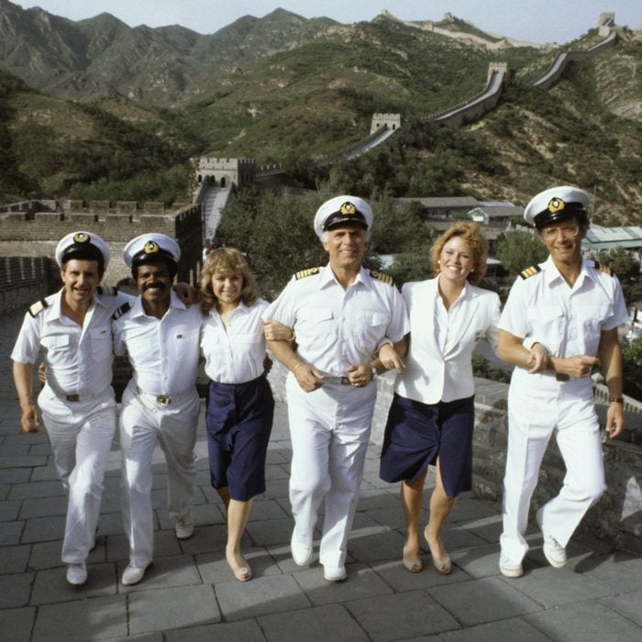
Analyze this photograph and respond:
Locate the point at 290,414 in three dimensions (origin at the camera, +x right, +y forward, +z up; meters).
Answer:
(-0.15, 3.32, -0.45)

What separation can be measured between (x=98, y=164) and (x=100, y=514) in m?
51.3

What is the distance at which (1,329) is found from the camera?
12.9m

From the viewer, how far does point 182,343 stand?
3324mm

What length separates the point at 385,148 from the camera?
62094 millimetres

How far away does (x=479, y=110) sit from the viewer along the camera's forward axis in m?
78.4

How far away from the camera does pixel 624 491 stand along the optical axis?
11.4 feet

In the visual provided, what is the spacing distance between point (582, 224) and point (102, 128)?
6032 cm

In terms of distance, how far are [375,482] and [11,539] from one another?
2.30m

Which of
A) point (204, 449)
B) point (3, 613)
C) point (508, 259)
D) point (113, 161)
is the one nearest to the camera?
point (3, 613)

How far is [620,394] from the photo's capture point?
3.26m

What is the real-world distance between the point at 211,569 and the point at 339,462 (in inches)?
32.7

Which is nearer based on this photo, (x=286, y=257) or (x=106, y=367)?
(x=106, y=367)

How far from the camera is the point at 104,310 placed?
11.0 feet

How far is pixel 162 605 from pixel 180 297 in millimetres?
1419

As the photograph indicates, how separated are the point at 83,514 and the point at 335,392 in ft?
4.30

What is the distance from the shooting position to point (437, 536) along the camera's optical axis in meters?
3.39

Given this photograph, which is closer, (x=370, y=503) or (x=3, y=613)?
(x=3, y=613)

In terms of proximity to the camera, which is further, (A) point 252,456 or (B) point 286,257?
(B) point 286,257

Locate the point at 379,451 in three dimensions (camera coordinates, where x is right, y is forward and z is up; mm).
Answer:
(473, 5523, -1061)

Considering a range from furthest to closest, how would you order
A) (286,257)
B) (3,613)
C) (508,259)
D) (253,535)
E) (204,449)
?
(508,259) → (286,257) → (204,449) → (253,535) → (3,613)

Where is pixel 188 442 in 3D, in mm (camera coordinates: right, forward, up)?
(-678, 3482, -622)

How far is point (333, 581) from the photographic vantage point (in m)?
3.22
